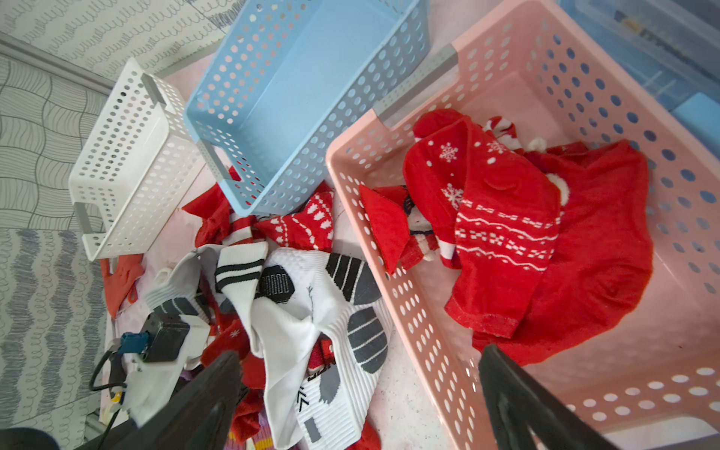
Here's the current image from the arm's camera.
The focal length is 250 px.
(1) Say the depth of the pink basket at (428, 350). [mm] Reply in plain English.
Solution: Along the camera's viewing axis, the pink basket at (428, 350) is 223 millimetres out.
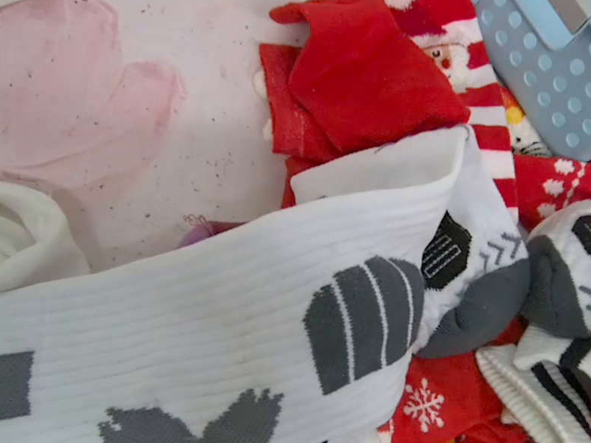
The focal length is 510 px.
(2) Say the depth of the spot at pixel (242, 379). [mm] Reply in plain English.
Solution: Along the camera's viewing axis, the spot at pixel (242, 379) is 182 millimetres out.
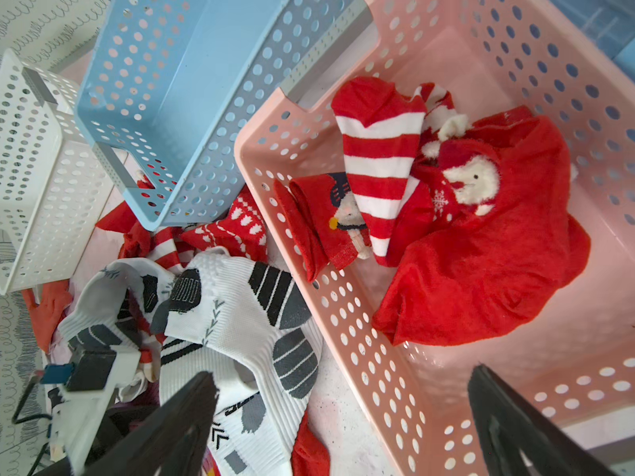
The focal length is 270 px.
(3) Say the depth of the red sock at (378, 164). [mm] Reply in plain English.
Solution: Along the camera's viewing axis, the red sock at (378, 164) is 192 millimetres out.
